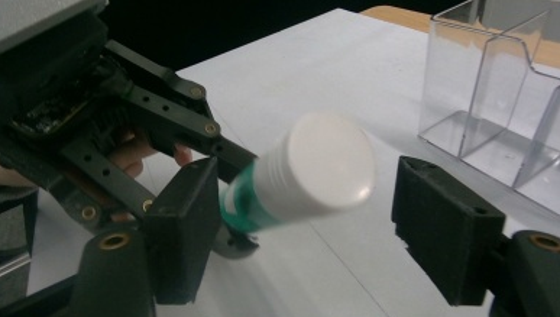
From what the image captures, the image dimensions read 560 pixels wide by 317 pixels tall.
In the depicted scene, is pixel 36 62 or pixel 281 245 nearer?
pixel 36 62

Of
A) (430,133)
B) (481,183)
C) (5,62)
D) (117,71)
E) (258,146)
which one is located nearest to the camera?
(5,62)

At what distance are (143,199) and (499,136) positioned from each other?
0.217 meters

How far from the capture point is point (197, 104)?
6.21 inches

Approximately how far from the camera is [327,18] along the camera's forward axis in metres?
0.533

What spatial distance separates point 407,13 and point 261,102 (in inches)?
13.75

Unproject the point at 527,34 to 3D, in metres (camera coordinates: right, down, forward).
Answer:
(0.159, -0.080, 0.202)

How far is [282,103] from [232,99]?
6.8 cm

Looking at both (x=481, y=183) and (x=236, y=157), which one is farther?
(x=481, y=183)

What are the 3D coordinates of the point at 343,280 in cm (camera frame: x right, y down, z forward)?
(3.9, 7.4, 19.0)

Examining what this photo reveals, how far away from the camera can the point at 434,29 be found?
0.207 m

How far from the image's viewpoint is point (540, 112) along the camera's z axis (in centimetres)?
17.8

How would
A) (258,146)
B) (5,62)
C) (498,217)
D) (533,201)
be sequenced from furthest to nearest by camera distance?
(258,146) > (533,201) > (5,62) > (498,217)

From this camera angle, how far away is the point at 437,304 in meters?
0.169

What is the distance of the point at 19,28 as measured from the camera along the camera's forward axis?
3.85 inches

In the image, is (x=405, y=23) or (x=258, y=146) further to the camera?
(x=405, y=23)

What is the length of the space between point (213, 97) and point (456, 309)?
334 mm

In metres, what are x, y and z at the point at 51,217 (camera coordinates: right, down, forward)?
(-0.204, 0.053, 0.278)

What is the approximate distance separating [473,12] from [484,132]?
83mm

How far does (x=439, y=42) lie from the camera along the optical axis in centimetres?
20.9

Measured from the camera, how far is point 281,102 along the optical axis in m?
0.366

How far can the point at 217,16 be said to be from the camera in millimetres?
871

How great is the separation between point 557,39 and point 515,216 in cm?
11.2
